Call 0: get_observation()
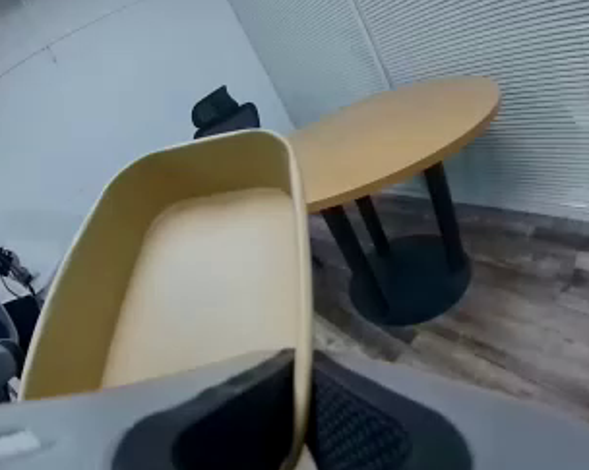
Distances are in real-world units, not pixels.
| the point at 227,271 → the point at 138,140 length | 2.30 metres. |
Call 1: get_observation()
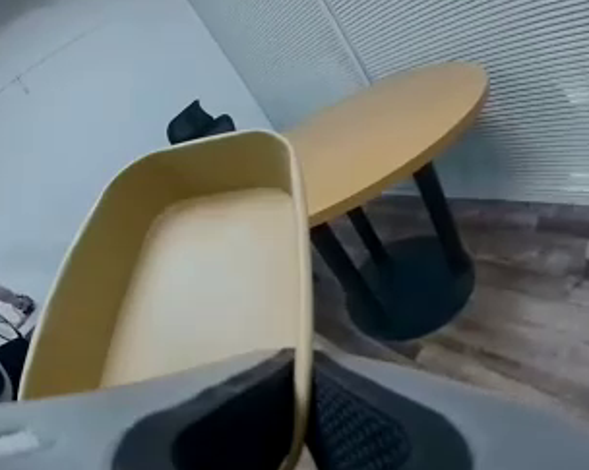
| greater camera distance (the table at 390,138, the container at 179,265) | The table. |
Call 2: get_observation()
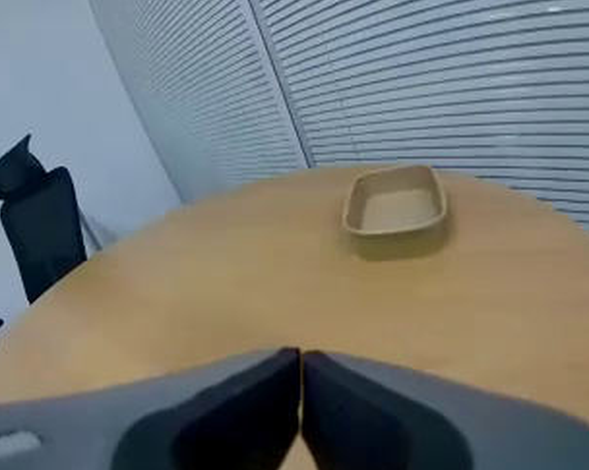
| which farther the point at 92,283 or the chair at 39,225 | The chair at 39,225. |
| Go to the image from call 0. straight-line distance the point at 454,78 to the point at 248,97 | 1.68 metres. |
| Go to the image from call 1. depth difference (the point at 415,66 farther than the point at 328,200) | 0.60 metres. |
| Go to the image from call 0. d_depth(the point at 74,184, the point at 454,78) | 0.91 metres. |
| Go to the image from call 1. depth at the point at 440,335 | 1.02 metres. |
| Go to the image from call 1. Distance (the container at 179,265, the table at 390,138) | 0.57 metres. |
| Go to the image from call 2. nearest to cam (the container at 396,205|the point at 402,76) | The container at 396,205. |
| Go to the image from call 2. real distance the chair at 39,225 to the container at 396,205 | 1.19 metres. |
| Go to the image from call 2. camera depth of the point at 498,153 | 0.50 metres. |
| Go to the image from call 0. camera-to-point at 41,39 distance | 1.53 metres. |
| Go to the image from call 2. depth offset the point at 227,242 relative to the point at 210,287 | 0.10 metres. |
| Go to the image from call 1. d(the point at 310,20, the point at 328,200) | 1.32 metres. |
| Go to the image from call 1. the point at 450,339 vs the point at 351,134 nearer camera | The point at 351,134. |
